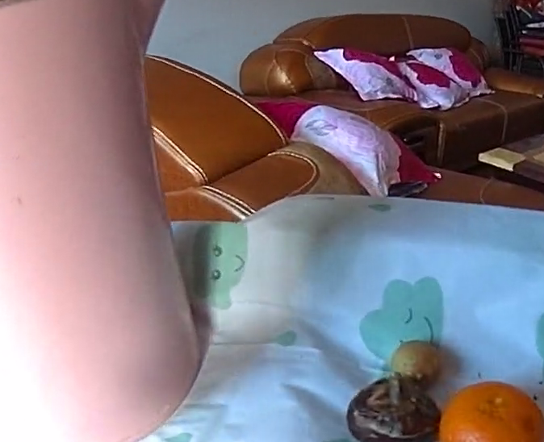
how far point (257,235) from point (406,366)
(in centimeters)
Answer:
Estimated: 11.6 cm.
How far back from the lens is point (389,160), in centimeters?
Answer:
128.4 cm or so.
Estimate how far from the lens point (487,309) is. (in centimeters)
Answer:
Maybe 24.4 cm.
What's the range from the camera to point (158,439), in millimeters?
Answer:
217 mm or so.
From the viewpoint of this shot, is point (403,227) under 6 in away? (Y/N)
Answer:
N
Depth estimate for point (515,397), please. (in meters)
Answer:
That's 0.179 m.
